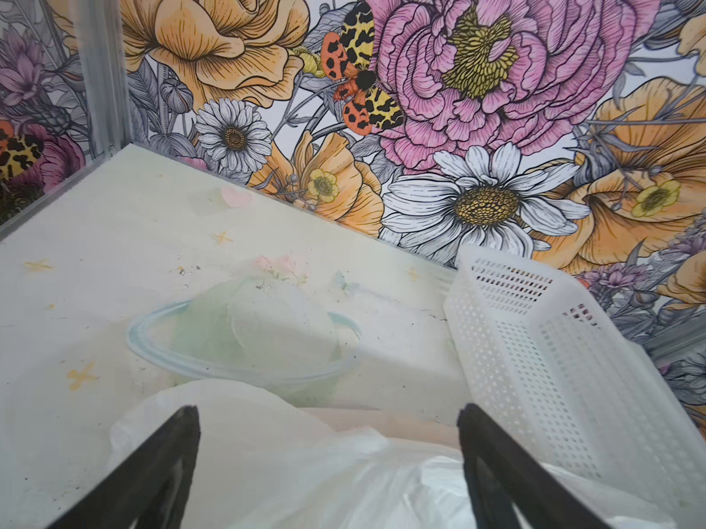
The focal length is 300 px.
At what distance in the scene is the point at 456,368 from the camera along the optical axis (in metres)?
0.454

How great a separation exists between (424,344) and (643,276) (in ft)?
1.626

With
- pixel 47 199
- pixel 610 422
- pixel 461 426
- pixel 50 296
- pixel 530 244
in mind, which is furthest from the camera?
pixel 530 244

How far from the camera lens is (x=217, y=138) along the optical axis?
1.598 feet

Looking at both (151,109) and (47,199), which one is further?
(151,109)

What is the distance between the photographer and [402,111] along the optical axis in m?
0.446

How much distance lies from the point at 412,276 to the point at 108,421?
1.474 feet

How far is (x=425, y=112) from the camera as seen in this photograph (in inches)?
17.51

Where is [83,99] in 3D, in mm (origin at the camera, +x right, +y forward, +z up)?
(-397, 401, 227)

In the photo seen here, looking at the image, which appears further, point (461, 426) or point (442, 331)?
point (442, 331)

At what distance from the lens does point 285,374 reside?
1.118 ft

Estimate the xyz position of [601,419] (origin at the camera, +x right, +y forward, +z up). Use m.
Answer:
(0.353, 0.462, -0.206)

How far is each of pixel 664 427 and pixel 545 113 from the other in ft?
1.345

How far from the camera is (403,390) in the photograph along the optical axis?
39.3cm

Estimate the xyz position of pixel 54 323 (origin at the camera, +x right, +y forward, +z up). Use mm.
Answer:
(-294, 272, -55)

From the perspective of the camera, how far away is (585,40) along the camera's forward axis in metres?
0.383

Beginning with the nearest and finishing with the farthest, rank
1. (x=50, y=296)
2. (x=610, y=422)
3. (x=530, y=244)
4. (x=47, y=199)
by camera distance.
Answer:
(x=50, y=296)
(x=47, y=199)
(x=610, y=422)
(x=530, y=244)

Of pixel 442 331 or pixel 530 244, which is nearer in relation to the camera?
pixel 442 331

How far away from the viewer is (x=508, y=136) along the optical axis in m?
0.462

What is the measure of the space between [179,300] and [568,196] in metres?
0.610

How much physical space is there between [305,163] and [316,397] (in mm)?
351

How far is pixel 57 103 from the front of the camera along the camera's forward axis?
0.362 m

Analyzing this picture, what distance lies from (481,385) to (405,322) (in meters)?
0.126
